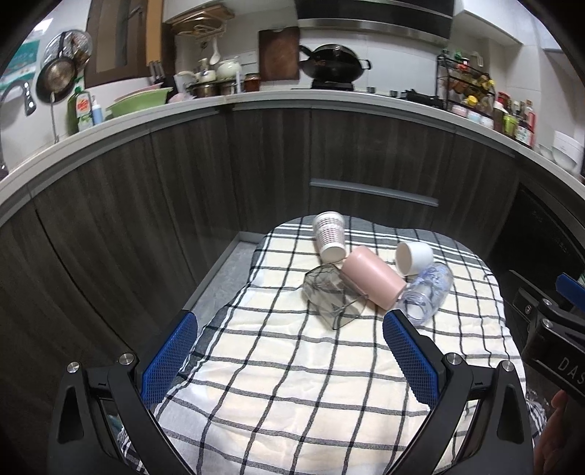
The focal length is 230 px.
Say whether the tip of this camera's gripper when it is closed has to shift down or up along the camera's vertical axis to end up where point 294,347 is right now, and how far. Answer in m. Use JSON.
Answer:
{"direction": "down", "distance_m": 0.112}

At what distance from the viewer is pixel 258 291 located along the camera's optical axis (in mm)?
399

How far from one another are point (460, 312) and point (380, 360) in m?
0.211

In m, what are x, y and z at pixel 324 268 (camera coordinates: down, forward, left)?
(0.039, 0.429, -0.067)

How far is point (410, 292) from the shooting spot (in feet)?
1.058

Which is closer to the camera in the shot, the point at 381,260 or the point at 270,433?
the point at 270,433

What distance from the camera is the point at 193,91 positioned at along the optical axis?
43.18 inches

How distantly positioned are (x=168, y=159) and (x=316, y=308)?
643mm

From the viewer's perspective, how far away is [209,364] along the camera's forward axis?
0.926 feet

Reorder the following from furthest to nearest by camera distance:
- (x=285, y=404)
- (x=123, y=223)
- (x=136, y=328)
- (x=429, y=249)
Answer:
(x=136, y=328)
(x=123, y=223)
(x=429, y=249)
(x=285, y=404)

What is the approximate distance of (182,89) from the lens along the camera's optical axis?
3.482 feet

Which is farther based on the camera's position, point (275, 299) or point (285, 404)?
point (275, 299)

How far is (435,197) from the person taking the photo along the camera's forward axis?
830 mm

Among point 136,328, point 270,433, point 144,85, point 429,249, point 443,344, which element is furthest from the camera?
point 144,85

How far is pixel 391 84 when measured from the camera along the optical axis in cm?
99.8

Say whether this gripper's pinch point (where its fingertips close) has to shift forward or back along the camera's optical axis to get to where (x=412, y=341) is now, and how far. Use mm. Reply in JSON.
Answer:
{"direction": "back", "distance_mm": 53}

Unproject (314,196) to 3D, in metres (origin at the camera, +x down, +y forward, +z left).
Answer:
(-0.236, 1.006, -0.113)

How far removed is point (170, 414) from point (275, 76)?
1616 mm

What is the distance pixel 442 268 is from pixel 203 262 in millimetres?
897

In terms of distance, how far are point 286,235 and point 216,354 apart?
324mm

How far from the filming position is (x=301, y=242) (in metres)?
0.517

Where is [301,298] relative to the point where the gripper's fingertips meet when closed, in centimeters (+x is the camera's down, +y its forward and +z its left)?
(5.2, 25.5, -2.0)

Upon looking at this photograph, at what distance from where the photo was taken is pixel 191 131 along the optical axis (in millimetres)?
686

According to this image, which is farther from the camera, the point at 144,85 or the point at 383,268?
the point at 144,85

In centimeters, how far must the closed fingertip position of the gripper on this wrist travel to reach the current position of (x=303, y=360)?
20.7

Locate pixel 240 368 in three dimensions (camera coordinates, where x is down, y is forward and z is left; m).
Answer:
(0.171, 0.281, 0.069)

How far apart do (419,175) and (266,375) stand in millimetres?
920
